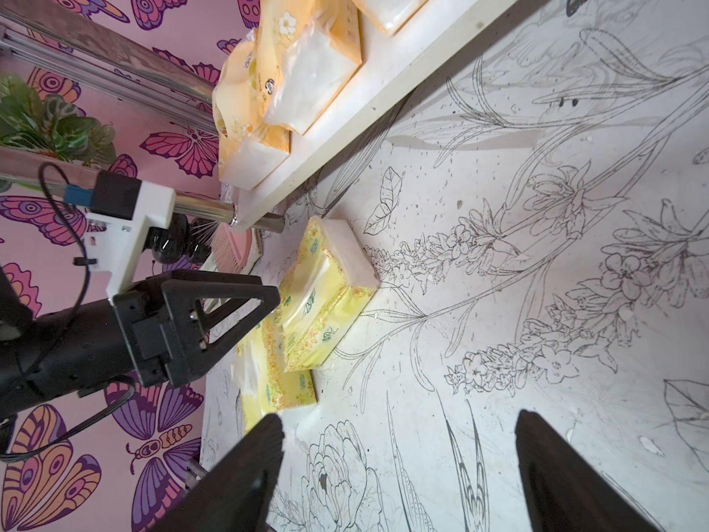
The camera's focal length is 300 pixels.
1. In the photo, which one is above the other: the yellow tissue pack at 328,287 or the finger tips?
the yellow tissue pack at 328,287
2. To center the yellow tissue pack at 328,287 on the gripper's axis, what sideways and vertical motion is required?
left: 0.066 m / down: 0.053 m
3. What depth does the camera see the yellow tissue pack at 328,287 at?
0.271 m
